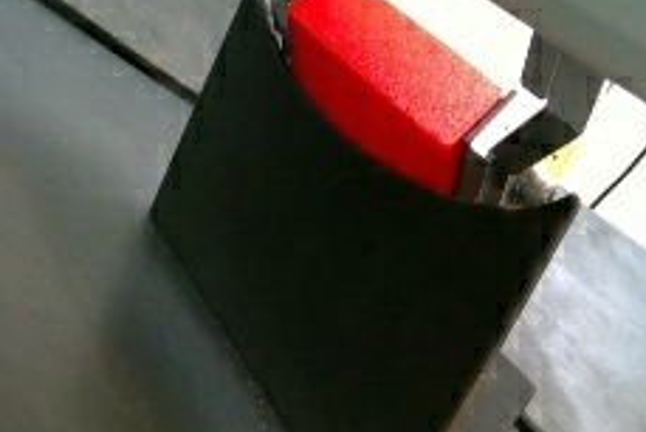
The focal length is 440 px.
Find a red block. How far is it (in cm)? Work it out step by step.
Position in the image: (393, 88)
Edge pixels: (288, 10), (464, 142)
Apparent size = √((464 - 288)² + (142 - 10)²) = 220 px
Physical size ≈ 8.2 cm
Distance = focal length × physical size / apparent size = 440 × 8.2 / 220 = 16.4 cm
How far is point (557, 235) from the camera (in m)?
0.09
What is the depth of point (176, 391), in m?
0.10
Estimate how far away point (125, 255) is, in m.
0.13
